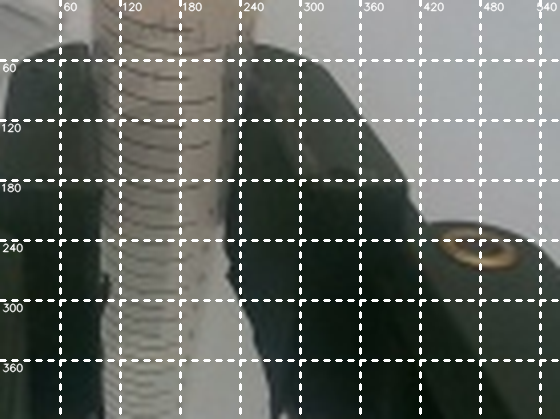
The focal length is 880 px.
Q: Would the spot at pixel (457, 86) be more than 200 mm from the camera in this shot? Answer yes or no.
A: yes
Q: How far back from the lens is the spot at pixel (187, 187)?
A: roughly 88 mm
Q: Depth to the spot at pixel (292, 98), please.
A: roughly 89 mm
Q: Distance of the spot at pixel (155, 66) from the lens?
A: roughly 74 mm
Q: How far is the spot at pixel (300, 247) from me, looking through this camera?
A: roughly 78 mm
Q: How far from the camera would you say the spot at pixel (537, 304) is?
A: roughly 72 mm
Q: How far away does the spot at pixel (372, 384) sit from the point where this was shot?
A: roughly 86 mm
